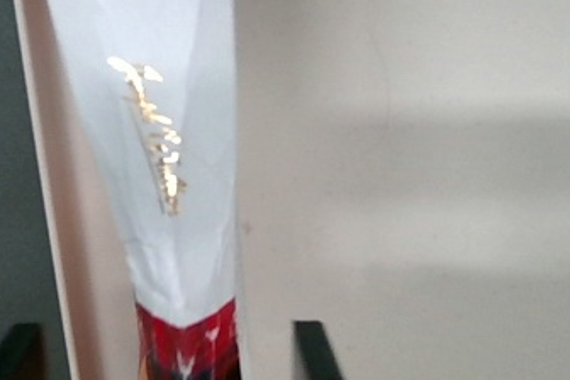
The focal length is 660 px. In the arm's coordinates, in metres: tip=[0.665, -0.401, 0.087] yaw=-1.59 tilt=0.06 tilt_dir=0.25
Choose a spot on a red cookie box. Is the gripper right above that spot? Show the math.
Red cookie box: at (148, 109)
Spot straight below the gripper: (161, 345)
Offset right in the picture ≈ 0.003 m
Offset up in the picture ≈ 0.062 m
Picture right, in the arm's axes = (cos(yaw), sin(yaw)) = (cos(-1.59), sin(-1.59)) = (-0.019, -1.000)
Picture up, in the arm's axes = (-sin(yaw), cos(yaw)) = (1.000, -0.019)
Move = offset right × picture right + offset up × picture up = 0.003 × (-0.019, -1.000) + 0.062 × (1.000, -0.019) = (0.062, -0.004) m
Goal = tip + move = (0.665, -0.401) + (0.062, -0.004) = (0.727, -0.405) m
Length of the move = √(0.062² + (-0.004)²) = 0.062 m
Lined up (within 0.02 m)? 0.062 ≥ 0.02, so no
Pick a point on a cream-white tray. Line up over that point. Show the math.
Cream-white tray: at (477, 158)
Spot straight below the gripper: (161, 345)
Offset right in the picture ≈ 0.107 m
Offset up in the picture ≈ 0.034 m
Picture right, in the arm's axes = (cos(yaw), sin(yaw)) = (cos(-1.59), sin(-1.59)) = (-0.019, -1.000)
Picture up, in the arm's axes = (-sin(yaw), cos(yaw)) = (1.000, -0.019)
Move = offset right × picture right + offset up × picture up = 0.107 × (-0.019, -1.000) + 0.034 × (1.000, -0.019) = (0.032, -0.108) m
Goal = tip + move = (0.665, -0.401) + (0.032, -0.108) = (0.697, -0.509) m
Length of the move = √(0.032² + (-0.108)²) = 0.113 m
Lined up already (within 0.02 m)? 0.113 ≥ 0.02, so no
